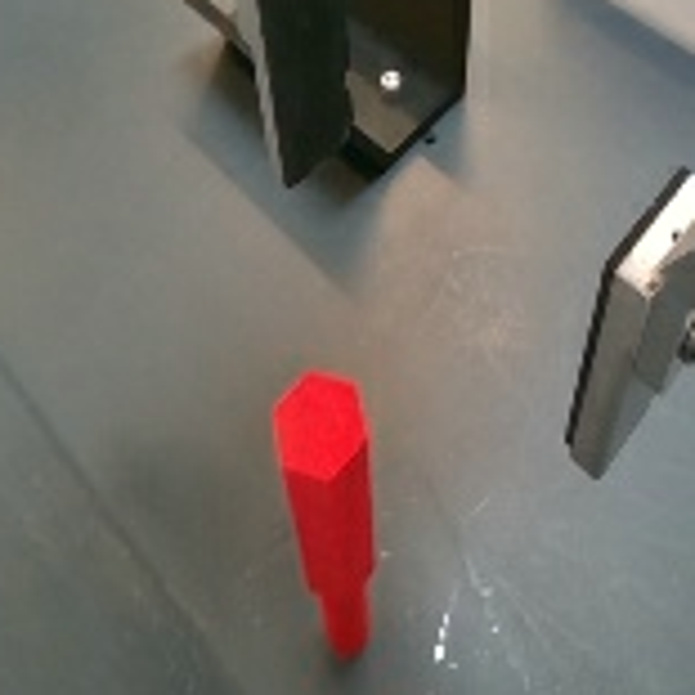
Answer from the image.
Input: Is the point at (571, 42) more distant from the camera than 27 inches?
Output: No
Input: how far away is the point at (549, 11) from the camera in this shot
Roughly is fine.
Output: 15 inches
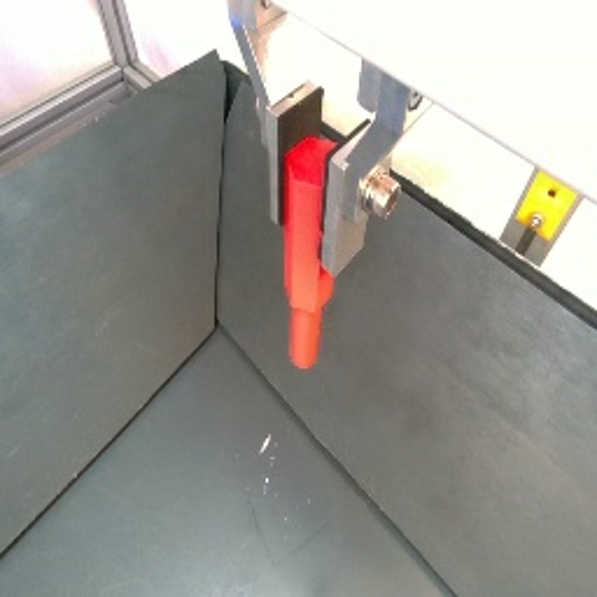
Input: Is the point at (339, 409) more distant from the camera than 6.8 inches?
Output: Yes
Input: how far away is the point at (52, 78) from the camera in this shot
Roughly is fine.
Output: 28 inches
